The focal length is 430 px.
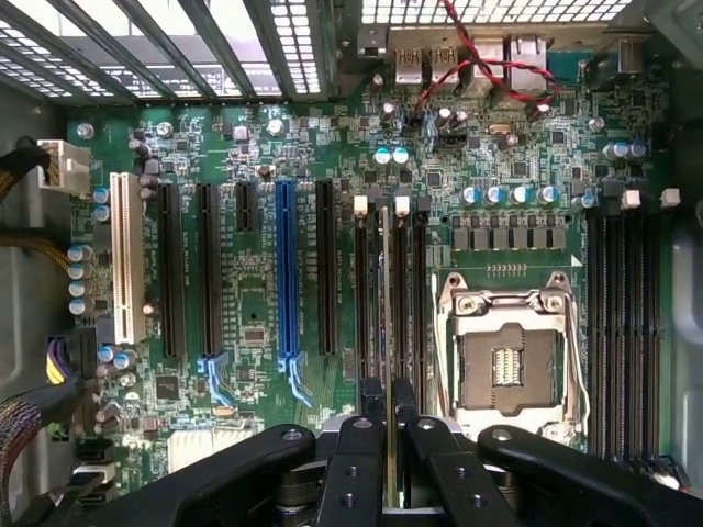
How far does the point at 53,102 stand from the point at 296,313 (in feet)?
0.54

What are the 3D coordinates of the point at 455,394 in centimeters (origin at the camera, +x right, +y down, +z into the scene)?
(5.5, 6.7, 22.8)

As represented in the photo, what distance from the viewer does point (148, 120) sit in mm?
226

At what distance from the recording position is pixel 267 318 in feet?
0.76

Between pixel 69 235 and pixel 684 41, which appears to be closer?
pixel 684 41

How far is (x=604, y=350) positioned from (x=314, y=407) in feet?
0.52

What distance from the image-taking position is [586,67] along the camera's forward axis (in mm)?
224

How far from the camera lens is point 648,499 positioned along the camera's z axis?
76 millimetres

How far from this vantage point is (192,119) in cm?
22.7

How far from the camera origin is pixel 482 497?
7.6 cm

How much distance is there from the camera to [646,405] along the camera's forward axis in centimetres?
23.0

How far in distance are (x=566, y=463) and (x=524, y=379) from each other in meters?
0.15

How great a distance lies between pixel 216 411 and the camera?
0.749ft

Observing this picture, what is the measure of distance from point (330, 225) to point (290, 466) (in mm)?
144

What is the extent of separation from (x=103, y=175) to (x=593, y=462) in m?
0.24

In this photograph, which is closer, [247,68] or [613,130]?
[247,68]

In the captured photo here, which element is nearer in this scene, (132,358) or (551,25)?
(551,25)

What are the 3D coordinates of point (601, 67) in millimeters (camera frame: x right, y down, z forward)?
(127, -102, 217)

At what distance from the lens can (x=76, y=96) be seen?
0.21 m

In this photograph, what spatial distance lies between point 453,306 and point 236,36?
0.16 meters

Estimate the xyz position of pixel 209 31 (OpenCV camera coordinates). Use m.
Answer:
(-0.051, -0.086, 0.156)
